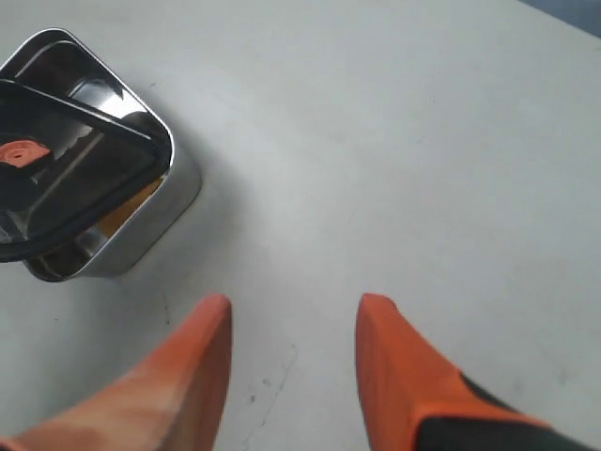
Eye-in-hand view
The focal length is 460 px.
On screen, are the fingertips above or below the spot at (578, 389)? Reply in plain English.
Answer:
The fingertips appear above the spot at (578, 389) in the image.
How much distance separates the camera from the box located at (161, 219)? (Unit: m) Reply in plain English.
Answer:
That's 0.38 m.
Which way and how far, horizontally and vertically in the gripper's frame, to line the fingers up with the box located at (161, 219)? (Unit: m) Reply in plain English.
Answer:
Shift 0.11 m left and 0.07 m down.
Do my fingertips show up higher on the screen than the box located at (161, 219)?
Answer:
No.
